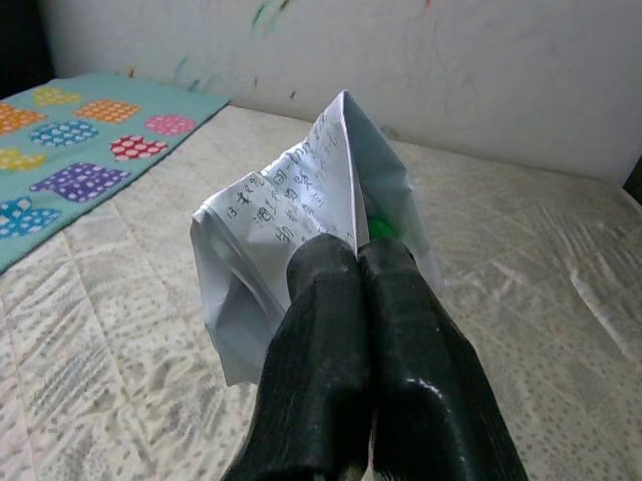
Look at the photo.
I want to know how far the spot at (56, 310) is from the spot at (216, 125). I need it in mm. 683
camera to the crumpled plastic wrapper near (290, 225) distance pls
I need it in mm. 129
